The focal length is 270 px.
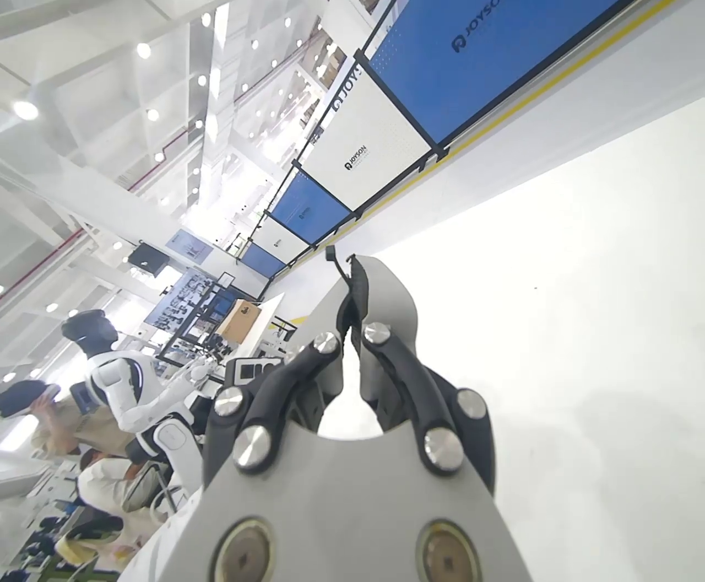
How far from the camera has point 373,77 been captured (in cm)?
203.5

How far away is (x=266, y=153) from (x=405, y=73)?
443.8cm

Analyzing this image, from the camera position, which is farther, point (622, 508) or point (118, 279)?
point (118, 279)

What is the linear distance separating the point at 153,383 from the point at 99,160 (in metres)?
5.34

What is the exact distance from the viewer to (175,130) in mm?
4991

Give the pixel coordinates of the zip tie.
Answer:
(330, 254)

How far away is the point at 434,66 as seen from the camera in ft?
6.12

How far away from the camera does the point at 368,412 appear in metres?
0.41

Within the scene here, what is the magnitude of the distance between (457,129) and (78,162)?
6075mm

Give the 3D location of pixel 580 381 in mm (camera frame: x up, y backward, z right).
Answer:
(-96, -230, 206)

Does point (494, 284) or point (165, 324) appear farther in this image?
point (165, 324)

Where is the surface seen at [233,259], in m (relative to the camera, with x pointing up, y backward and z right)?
(0.393, -5.300, -2.645)

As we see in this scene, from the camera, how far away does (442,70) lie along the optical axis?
6.154 feet

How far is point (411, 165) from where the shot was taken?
2542 millimetres

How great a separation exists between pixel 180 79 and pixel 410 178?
4.91 m

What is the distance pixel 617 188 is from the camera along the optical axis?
0.979 ft

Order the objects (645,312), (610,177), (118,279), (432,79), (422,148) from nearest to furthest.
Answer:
(645,312) → (610,177) → (432,79) → (422,148) → (118,279)

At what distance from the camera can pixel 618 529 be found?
16.8cm
